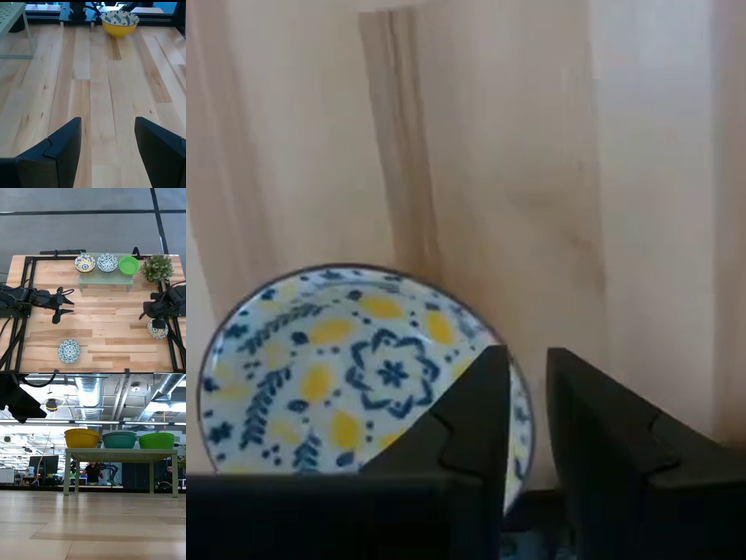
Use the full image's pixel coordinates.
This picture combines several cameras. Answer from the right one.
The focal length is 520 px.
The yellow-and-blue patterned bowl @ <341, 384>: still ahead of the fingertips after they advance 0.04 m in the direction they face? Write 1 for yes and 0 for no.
1
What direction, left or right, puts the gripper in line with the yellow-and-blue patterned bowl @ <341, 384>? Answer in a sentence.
For alignment with the yellow-and-blue patterned bowl @ <341, 384>, the direction of travel is left.
